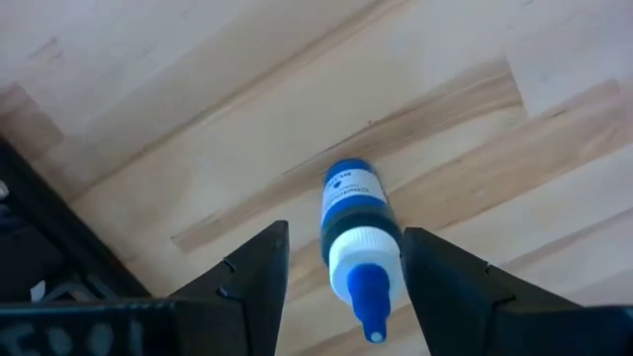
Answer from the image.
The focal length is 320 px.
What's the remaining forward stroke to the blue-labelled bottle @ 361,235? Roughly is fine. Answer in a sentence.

The fingertips would draw even with the blue-labelled bottle @ 361,235 after a forward move of 1 cm.

